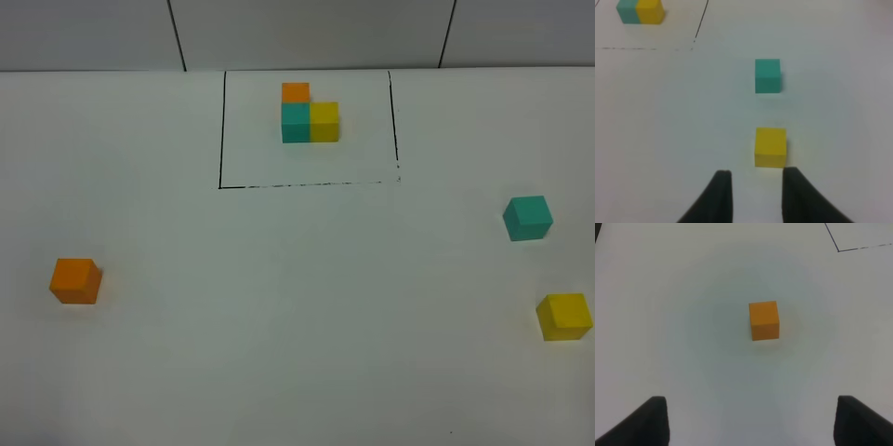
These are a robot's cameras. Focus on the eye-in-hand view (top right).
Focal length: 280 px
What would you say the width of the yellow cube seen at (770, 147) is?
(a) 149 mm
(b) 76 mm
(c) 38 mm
c
